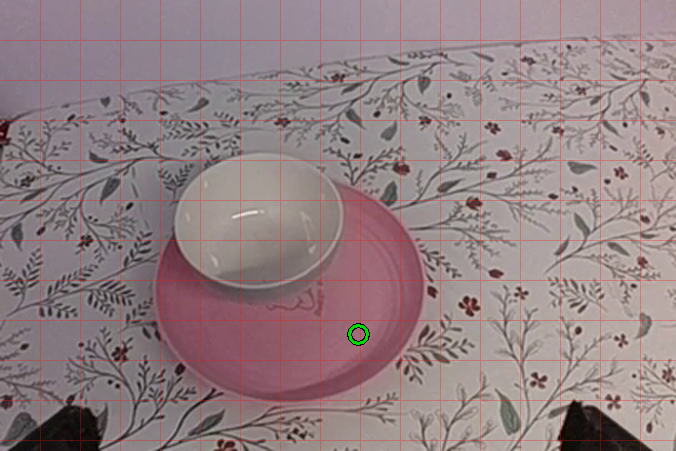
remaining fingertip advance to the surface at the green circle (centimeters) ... 23.4
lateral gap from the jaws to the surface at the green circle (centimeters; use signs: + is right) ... 2.1
